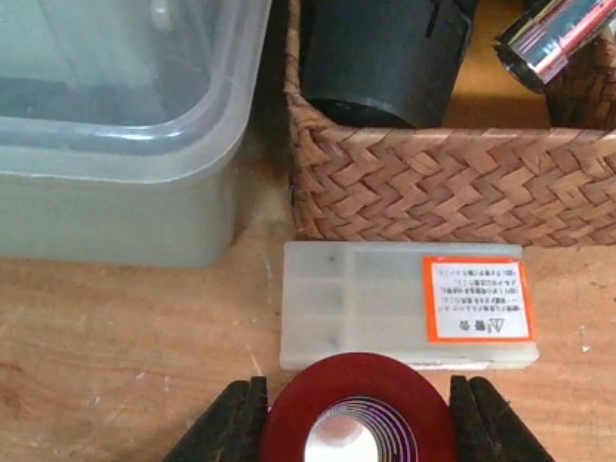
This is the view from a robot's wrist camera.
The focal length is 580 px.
Question: As seen in the photo, which lies farther from the camera: the point at 182,184 or the point at 307,102?
Answer: the point at 307,102

Question: As seen in the photo, which lies farther from the camera: the point at 468,416 or the point at 316,327?
Answer: the point at 316,327

Question: As seen in the photo, which lies farther from the camera: the point at 517,393 or the point at 233,132?
Answer: the point at 517,393

Question: Give me the depth of the point at 237,213.
Answer: 25.5 centimetres

